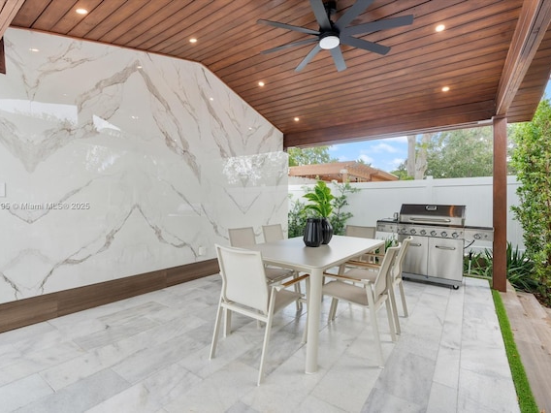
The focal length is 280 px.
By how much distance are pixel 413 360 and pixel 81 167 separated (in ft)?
11.7

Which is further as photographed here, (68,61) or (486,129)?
(486,129)

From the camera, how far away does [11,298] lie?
2.55m

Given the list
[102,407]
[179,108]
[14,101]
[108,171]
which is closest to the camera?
[102,407]

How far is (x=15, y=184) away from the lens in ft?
8.37

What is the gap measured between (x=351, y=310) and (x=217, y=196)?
2.57 metres

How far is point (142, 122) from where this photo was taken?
3.46 meters

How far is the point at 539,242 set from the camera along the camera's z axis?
372cm

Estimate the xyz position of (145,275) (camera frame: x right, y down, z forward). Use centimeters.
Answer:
(-162, 87, 352)

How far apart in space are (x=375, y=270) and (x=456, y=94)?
2.71 m

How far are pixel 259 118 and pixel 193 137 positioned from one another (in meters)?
1.65

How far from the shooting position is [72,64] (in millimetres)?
2892

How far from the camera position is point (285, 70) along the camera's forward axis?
3.82m

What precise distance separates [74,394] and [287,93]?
422 cm

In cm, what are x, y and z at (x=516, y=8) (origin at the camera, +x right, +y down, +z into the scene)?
(207, -170, 241)

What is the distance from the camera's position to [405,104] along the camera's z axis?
13.6 ft

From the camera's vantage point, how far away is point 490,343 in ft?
7.84

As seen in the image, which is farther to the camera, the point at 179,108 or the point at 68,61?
the point at 179,108

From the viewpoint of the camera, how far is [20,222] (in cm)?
259

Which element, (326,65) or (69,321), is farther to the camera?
(326,65)

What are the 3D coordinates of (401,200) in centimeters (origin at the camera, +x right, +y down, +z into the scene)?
(241, -12, 538)

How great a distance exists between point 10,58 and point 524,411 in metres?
4.62

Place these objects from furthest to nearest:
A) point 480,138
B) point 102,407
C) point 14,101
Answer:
point 480,138 → point 14,101 → point 102,407
